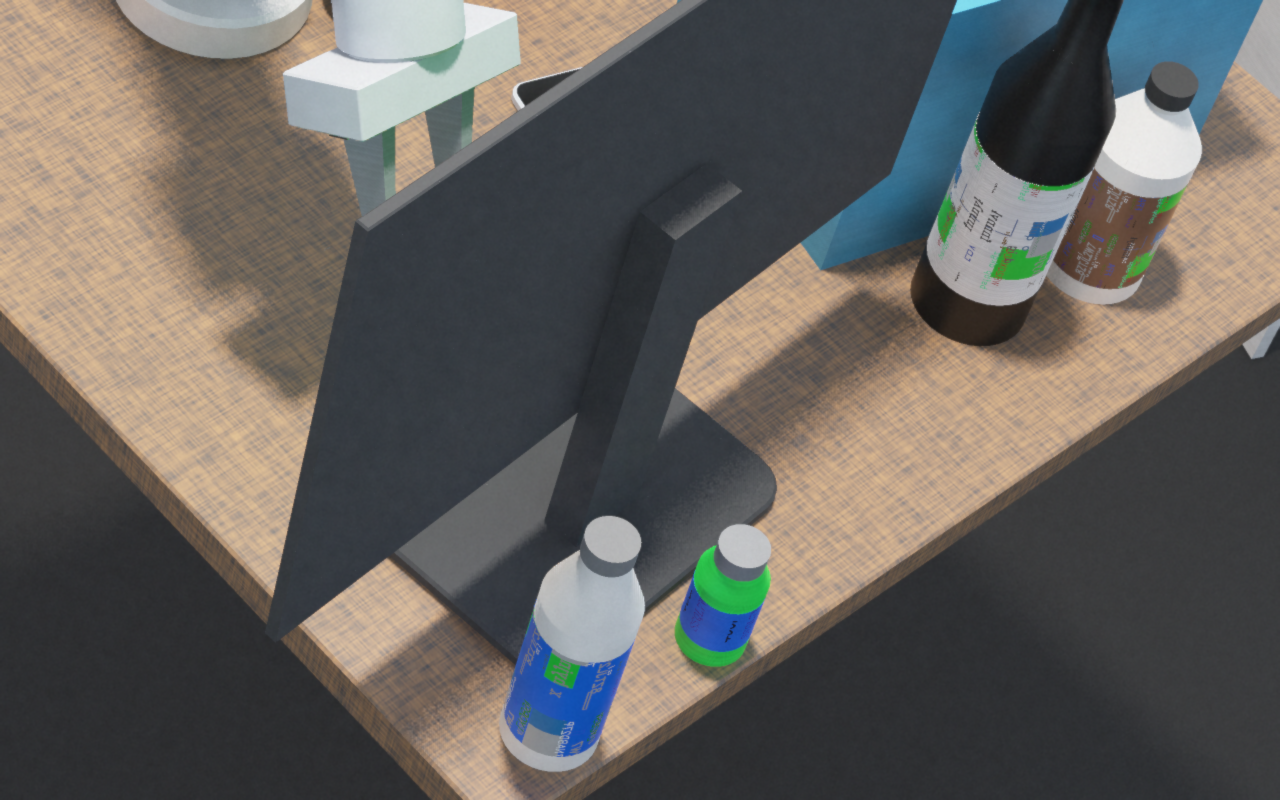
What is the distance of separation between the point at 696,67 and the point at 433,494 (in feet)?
0.906

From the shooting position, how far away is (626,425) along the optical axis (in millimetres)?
1991

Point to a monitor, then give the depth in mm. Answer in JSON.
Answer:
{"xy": [586, 306], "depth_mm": 1899}

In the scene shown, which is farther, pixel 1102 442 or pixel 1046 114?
pixel 1102 442

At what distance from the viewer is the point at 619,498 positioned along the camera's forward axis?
2067 millimetres

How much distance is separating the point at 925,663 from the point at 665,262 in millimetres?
1396

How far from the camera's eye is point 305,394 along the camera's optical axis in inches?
82.84

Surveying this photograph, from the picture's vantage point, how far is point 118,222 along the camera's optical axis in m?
2.157

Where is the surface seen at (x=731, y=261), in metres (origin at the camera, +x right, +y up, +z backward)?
(0.052, 0.079, -2.038)

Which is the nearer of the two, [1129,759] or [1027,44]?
[1027,44]

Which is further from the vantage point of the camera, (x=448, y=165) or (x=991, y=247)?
(x=991, y=247)

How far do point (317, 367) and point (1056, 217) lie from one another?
0.451m

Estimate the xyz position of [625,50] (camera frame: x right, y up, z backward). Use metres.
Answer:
(-0.007, 0.167, -1.718)

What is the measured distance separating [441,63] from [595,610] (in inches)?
13.03

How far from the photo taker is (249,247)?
216.6 cm

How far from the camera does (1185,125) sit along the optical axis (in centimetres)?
219.0

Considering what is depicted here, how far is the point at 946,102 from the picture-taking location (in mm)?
2173

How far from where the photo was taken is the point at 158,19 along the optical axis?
2.238 m
